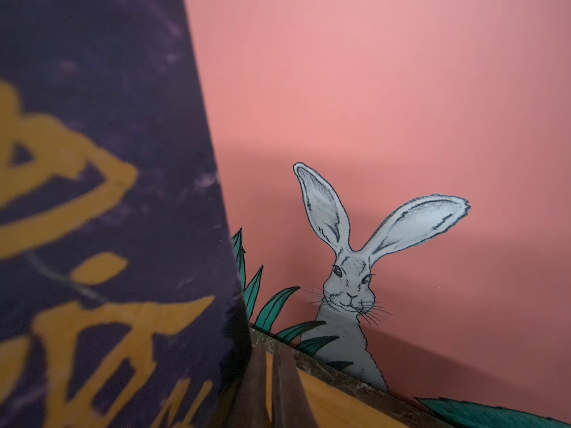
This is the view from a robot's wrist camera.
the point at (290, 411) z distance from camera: 2.3 inches
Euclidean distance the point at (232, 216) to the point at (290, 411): 11.9 inches
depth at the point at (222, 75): 10.4 inches
